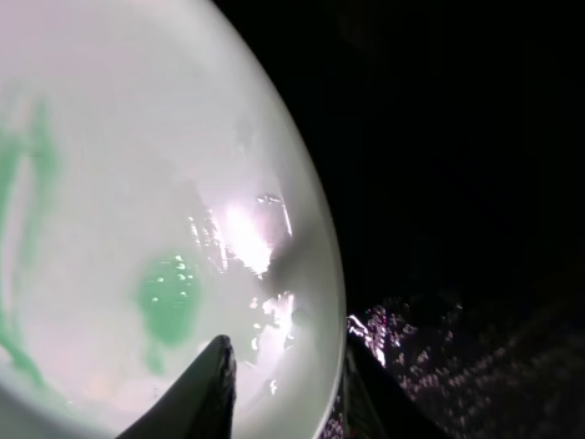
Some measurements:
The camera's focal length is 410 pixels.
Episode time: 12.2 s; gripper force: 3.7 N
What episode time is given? The episode time given is 12.2 s.
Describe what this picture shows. A close-up of a shiny white plate with green markings, with dark gripper fingers at the bottom edge and a very dark background with some glints of light.
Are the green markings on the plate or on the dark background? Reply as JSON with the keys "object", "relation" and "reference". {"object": "green markings", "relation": "on", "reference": "plate"}
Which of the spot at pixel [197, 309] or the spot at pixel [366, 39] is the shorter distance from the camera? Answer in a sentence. Comparing the spot at pixel [197, 309] and the spot at pixel [366, 39], the smaller distance from the camera belongs to the spot at pixel [366, 39].
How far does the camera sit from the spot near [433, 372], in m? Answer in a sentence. Seen from the camera, the spot near [433, 372] lies at a depth of 0.106 metres.
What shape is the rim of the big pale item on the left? Curved, like part of a circle or oval.
